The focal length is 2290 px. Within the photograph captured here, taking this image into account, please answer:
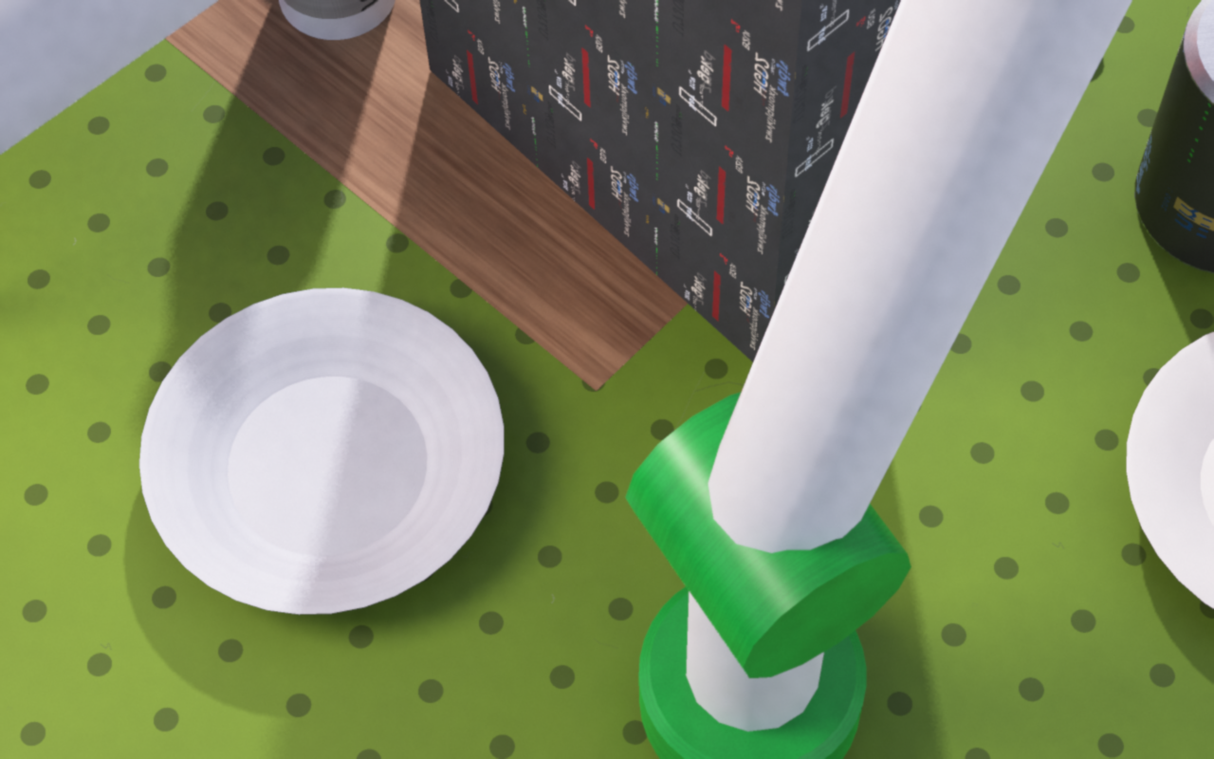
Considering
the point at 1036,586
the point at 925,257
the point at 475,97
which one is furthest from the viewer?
the point at 475,97

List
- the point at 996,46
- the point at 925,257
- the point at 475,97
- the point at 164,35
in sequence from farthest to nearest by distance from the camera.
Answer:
the point at 475,97
the point at 925,257
the point at 996,46
the point at 164,35

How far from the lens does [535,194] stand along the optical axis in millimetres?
965

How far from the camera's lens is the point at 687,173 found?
0.856m

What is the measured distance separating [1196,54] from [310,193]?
14.39 inches

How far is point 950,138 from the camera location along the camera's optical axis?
53.9cm

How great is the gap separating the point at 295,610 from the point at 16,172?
251 mm

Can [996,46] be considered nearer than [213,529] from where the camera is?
Yes

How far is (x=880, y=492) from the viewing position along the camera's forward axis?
2.943ft

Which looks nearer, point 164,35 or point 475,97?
point 164,35

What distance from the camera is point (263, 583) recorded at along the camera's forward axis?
866 millimetres

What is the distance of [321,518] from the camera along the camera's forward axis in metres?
0.892

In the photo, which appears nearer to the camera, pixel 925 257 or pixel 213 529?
pixel 925 257

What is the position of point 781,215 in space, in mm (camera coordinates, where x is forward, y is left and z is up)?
(817, -62, 58)

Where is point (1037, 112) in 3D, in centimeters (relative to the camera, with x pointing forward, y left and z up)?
(53.1, -10.0, 6.2)

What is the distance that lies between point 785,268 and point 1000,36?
34.6cm

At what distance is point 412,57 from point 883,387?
0.438 meters

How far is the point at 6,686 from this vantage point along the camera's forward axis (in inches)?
34.08

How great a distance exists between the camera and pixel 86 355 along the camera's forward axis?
0.933 meters

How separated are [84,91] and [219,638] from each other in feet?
1.621

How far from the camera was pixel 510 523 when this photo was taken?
894mm

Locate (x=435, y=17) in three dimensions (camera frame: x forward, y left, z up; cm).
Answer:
(95.1, 7.1, 15.0)
